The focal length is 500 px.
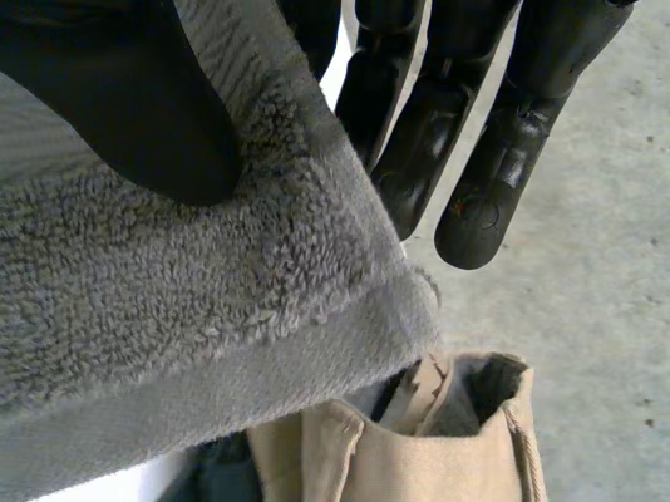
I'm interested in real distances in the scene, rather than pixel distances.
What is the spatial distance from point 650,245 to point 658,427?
0.192 metres

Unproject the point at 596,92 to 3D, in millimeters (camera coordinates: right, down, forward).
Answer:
(255, -155, 490)

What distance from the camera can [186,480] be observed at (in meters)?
0.193

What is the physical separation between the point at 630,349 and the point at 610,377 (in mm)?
36

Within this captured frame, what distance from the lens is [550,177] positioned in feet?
1.698

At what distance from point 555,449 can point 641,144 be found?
1.114ft

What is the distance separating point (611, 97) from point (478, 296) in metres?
0.240

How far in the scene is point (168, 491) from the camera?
18.9cm

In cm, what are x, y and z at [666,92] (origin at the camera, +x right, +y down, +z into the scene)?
(30.9, -14.8, 46.9)

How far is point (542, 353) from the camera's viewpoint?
0.550m

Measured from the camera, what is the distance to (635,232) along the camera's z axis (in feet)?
1.634

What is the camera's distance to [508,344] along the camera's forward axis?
1.844 feet

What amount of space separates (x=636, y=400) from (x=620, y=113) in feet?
0.968

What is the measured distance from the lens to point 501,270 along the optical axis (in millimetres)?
551

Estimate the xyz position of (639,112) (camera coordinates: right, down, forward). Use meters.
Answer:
(0.290, -0.132, 0.479)

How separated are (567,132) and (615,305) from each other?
0.604 ft

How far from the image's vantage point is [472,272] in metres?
0.563

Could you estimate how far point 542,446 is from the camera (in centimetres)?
56.7
